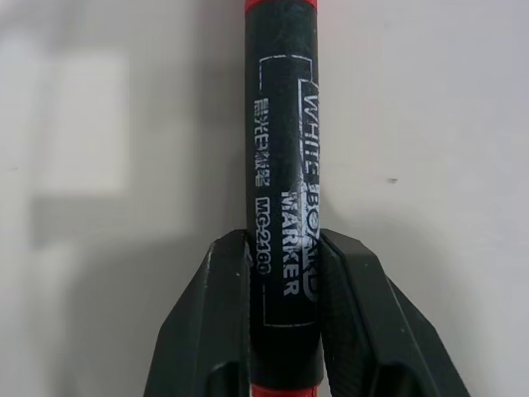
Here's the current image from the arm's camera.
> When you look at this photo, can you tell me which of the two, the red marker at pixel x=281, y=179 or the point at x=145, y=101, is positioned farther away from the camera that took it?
point at x=145, y=101
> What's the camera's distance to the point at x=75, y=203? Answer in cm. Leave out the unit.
10.8
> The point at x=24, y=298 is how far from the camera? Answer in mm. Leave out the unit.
106
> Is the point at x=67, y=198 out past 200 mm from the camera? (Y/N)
N
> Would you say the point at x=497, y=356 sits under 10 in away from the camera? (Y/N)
Y
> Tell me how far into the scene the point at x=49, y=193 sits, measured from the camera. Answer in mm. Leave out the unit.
108
